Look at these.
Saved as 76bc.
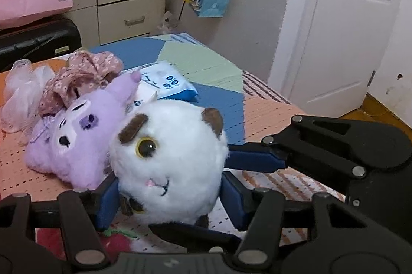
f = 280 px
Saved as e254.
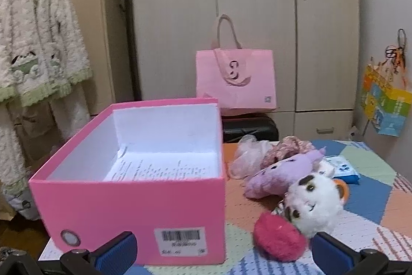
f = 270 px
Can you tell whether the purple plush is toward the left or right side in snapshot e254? right
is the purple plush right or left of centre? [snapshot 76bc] left
